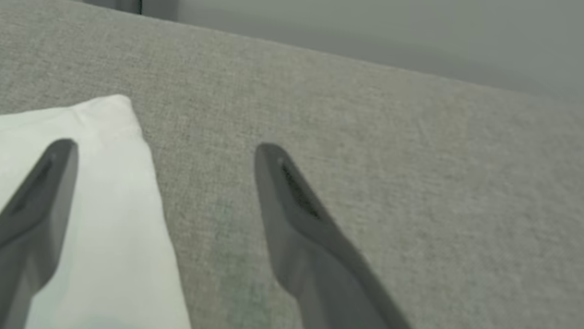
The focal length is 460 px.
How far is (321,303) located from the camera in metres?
0.078

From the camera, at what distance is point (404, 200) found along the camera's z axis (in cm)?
17.9

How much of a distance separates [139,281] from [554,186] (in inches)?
6.63

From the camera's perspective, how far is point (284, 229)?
0.089 metres

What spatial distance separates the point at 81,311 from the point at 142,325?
0.70 inches

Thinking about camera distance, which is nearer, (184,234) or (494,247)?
(184,234)

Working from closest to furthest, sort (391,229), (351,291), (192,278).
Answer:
1. (351,291)
2. (192,278)
3. (391,229)

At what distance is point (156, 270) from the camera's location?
0.133 m

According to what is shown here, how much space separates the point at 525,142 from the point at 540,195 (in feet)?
0.092

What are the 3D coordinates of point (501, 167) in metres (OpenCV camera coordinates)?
(0.081, 0.001, 0.207)

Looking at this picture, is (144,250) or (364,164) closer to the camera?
(144,250)

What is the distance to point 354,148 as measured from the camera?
187mm

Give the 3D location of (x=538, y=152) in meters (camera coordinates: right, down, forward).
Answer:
(0.101, -0.006, 0.221)

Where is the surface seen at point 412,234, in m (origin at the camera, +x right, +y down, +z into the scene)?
(0.039, 0.023, 0.171)

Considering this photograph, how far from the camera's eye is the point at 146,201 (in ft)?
0.477

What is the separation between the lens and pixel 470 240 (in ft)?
0.581

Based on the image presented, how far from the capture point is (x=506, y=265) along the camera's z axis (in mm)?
176

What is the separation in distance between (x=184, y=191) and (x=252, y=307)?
0.140 feet

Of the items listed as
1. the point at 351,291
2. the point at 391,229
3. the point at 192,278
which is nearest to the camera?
the point at 351,291

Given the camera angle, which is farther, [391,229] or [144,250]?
[391,229]

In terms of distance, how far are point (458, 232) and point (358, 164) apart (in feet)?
0.131

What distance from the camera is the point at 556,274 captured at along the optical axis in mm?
181

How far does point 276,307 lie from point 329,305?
0.216 ft
